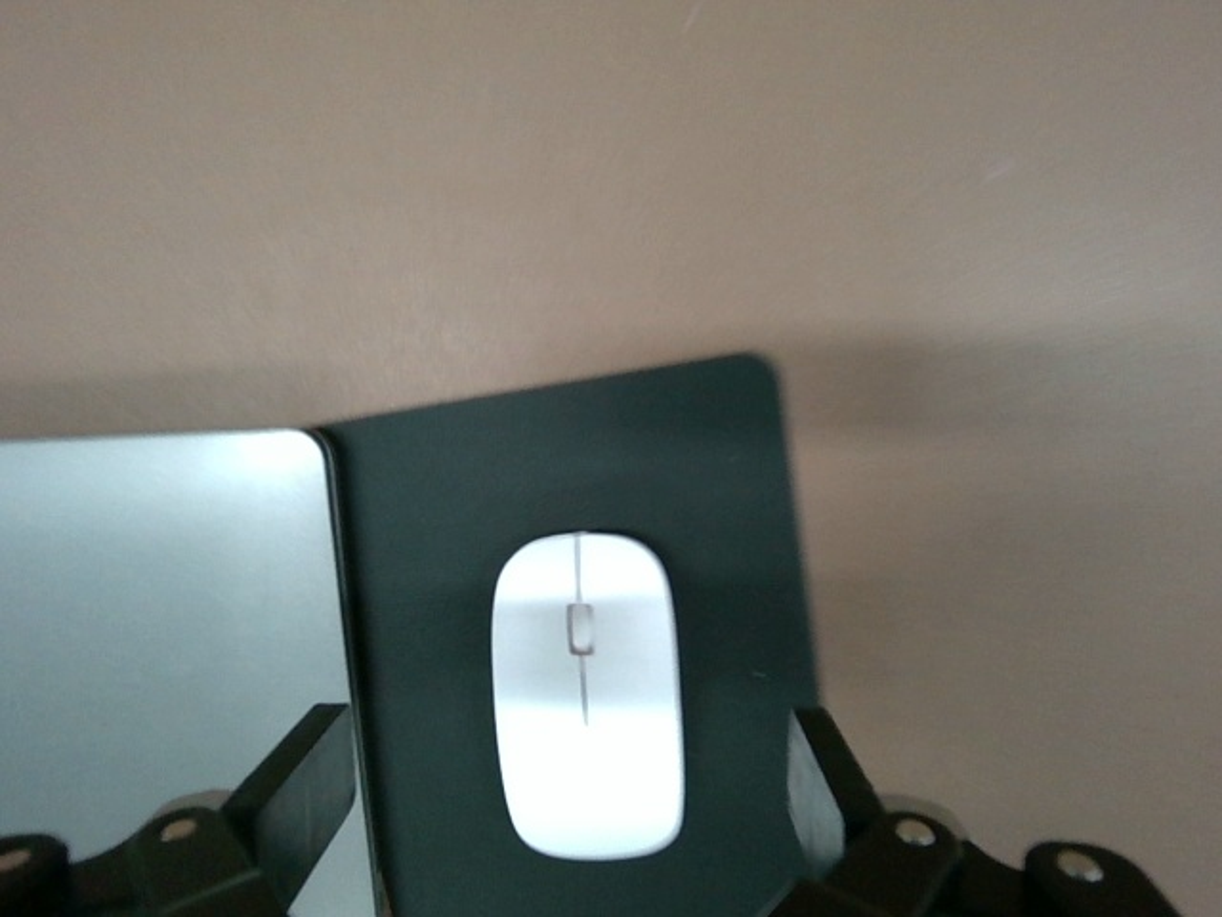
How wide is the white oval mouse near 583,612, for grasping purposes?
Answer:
59 mm.
